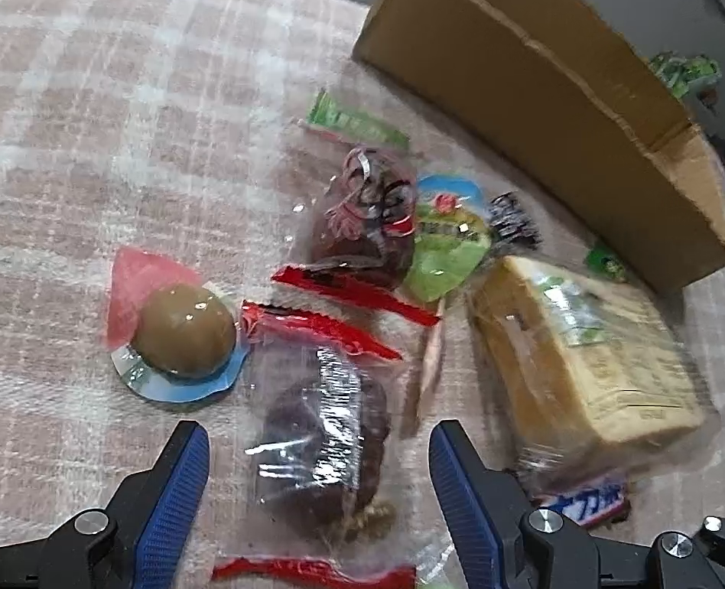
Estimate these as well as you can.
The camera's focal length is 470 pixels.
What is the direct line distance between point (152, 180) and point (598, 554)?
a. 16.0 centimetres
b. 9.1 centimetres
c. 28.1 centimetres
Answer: a
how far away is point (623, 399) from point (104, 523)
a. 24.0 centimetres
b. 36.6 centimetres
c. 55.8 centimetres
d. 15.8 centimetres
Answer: d
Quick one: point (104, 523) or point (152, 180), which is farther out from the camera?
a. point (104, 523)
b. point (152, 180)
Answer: b
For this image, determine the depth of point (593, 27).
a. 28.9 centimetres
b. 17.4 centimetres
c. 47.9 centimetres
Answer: a
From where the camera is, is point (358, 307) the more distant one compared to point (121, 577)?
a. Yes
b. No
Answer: a
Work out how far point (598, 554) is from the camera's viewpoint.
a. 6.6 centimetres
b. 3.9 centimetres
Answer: a
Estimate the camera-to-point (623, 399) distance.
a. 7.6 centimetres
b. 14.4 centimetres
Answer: b
